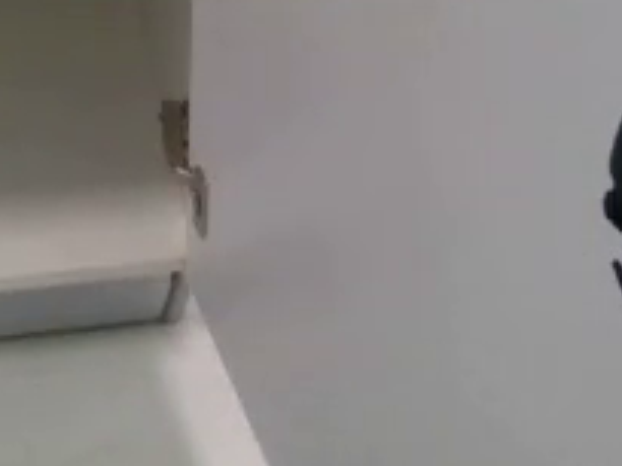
the spot at pixel <41, 458> camera distance (cm)	76.2
z offset the spot at pixel <227, 98> from the spot at pixel <437, 296> (cm)	17.2
the spot at pixel <227, 437> depth from viewpoint (cm)	78.8
less depth (the spot at pixel <565, 370> vs the spot at pixel <35, 132>)	spot at pixel <565, 370>
sensor-to-spot at pixel <422, 1> distance (cm)	33.4
